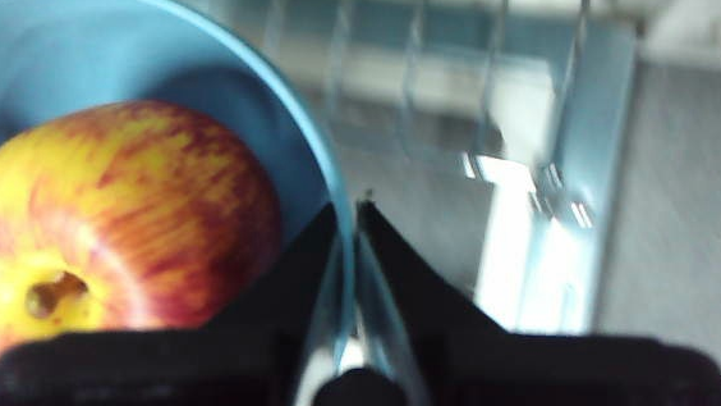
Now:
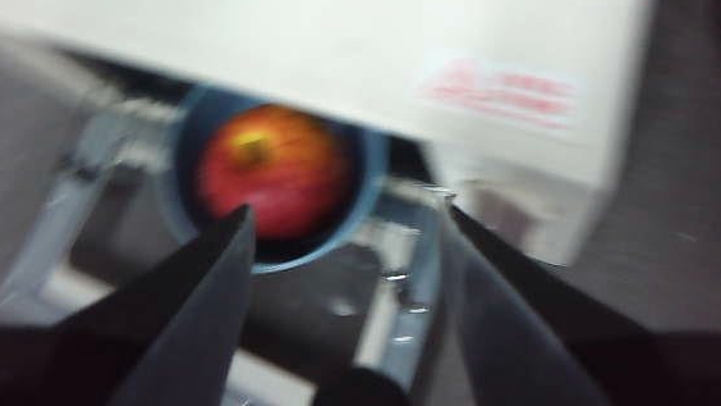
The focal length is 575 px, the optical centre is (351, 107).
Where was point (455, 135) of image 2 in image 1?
out of view
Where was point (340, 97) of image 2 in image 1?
out of view
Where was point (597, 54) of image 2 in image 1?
out of view
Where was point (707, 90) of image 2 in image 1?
out of view
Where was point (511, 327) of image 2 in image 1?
on the gripper
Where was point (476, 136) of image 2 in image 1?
out of view
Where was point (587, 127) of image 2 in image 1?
out of view
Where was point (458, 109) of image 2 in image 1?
out of view
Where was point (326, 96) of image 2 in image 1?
out of view
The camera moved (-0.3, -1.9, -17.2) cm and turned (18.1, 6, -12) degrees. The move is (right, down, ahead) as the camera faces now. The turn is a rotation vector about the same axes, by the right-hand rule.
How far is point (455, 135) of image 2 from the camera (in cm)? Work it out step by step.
Same point in image 1: out of view, so can't triangulate
Estimated depth ≈ 21.0 cm
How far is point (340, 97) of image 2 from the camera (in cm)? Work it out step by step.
Same point in image 1: out of view, so can't triangulate
Estimated depth ≈ 22.6 cm
